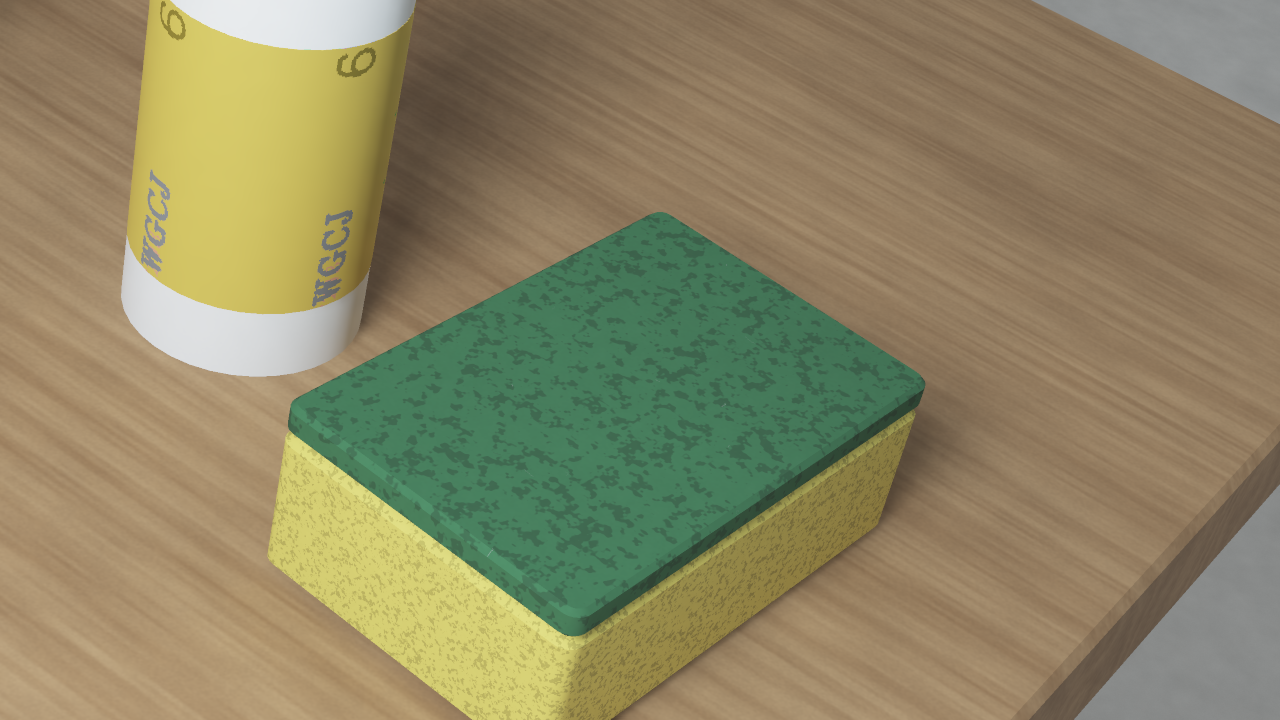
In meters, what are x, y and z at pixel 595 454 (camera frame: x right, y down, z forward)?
(-0.007, 0.016, 0.424)

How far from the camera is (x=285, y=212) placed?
18.02 inches

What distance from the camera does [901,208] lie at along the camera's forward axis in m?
0.575

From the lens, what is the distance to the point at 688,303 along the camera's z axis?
18.27 inches

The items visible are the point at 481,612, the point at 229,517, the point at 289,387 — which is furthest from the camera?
the point at 289,387

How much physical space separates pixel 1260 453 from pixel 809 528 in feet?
0.416

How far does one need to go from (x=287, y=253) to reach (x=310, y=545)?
0.063 meters

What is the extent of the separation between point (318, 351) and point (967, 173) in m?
0.181

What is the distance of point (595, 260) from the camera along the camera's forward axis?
46.9cm

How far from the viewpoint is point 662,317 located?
18.07 inches

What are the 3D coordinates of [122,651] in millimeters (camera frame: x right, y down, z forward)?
(-85, 48, 417)

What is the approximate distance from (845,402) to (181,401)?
12.3 centimetres

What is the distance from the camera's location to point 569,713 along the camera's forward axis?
1.340 feet

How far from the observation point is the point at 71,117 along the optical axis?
1.758ft

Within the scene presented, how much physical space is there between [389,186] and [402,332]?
2.01 inches

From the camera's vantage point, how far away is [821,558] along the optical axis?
18.29 inches

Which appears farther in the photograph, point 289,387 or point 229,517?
point 289,387

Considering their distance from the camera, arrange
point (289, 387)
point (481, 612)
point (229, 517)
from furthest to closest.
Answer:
point (289, 387), point (229, 517), point (481, 612)

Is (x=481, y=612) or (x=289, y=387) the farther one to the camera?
(x=289, y=387)

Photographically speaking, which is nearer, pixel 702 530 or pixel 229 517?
pixel 702 530

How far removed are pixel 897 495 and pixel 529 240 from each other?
0.099m

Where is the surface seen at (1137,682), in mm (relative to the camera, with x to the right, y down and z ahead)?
(325, 211, 1655)

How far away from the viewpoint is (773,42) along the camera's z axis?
0.623 m
